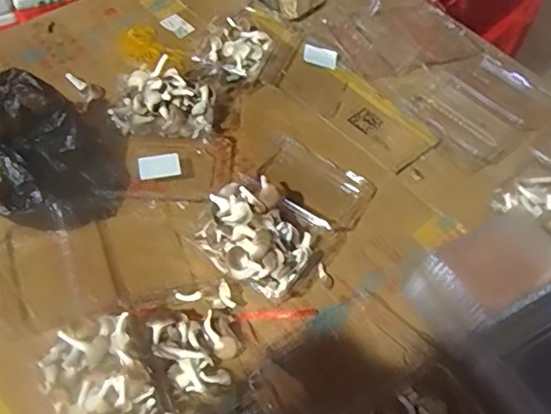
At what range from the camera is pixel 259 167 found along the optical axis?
0.871m

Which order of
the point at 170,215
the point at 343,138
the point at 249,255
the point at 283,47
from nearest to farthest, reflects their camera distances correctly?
the point at 249,255, the point at 170,215, the point at 343,138, the point at 283,47

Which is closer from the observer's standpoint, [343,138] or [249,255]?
[249,255]

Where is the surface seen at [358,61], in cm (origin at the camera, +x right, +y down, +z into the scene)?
(14.5, -25.8, 101.5)

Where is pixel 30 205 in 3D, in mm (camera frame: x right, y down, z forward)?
(-336, -2, 728)

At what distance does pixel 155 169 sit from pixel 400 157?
0.386m

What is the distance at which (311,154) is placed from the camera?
2.899 ft

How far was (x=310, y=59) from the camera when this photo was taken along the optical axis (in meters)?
1.001

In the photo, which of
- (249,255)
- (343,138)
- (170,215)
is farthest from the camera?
(343,138)

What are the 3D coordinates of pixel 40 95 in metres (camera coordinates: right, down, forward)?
(-0.328, -0.156, 0.749)

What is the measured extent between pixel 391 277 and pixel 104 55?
0.643 metres

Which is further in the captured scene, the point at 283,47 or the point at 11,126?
the point at 283,47

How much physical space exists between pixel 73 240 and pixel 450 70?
2.309ft

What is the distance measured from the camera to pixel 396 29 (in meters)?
1.075

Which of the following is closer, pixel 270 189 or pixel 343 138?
pixel 270 189

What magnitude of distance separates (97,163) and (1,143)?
134 millimetres

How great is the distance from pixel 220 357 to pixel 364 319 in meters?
0.198

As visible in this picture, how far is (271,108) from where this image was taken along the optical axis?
0.940 meters

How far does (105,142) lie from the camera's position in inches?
32.16

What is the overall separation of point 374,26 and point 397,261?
1.645 feet

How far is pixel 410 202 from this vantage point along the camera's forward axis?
2.774 ft

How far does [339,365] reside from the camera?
693 mm

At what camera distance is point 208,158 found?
0.877 metres
